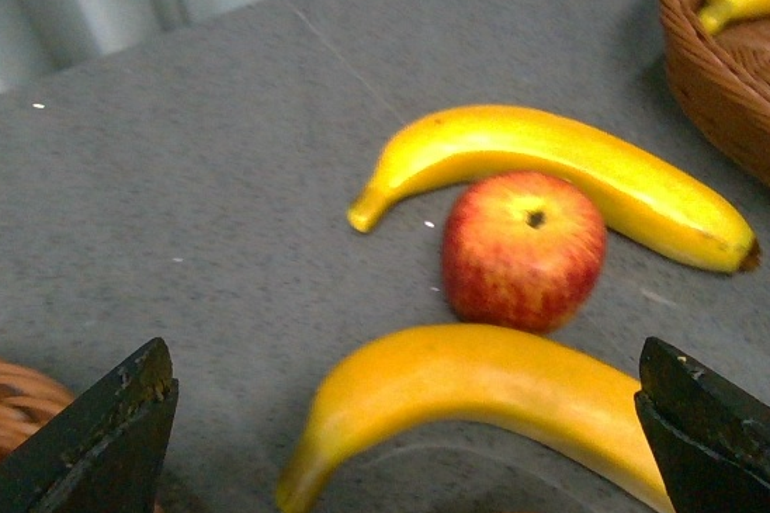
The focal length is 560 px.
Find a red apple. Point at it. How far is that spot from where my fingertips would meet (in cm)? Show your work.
Where the fingertips would meet: at (392, 347), depth: about 10.2 cm
Red apple: at (523, 245), depth: about 22.0 cm
Ahead = object depth - fingertip depth = 22.0 - 10.2 = 11.8 cm
Right of the fingertips: about 6.1 cm
Down from the fingertips: about -1.5 cm
Straight-line distance = sqrt(ahead^2 + right^2 + down^2) = sqrt(11.8^2 + 6.1^2 + (-1.5)^2) = 13.4 cm
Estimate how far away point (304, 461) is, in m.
0.21
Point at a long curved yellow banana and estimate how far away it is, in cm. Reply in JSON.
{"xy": [648, 200], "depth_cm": 26.5}
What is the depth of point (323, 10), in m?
0.43
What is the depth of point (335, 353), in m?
0.26
